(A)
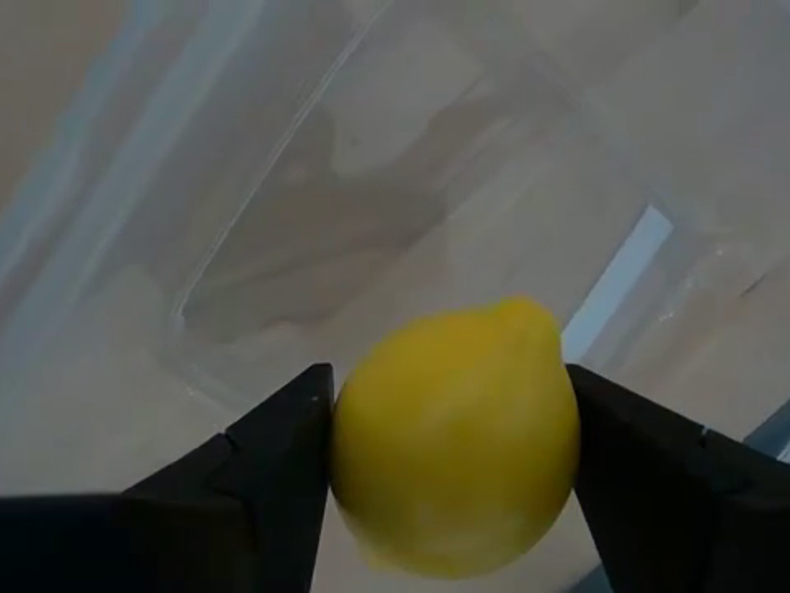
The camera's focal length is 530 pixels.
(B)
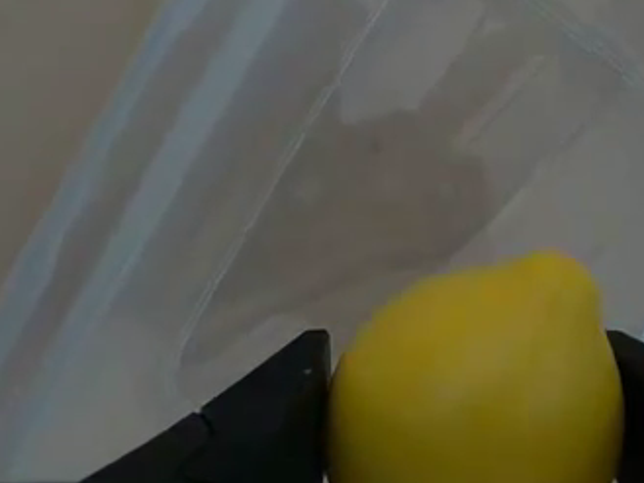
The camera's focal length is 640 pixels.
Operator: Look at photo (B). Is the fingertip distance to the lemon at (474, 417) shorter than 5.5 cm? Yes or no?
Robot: Yes
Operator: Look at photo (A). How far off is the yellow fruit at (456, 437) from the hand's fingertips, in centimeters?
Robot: 2.6 cm
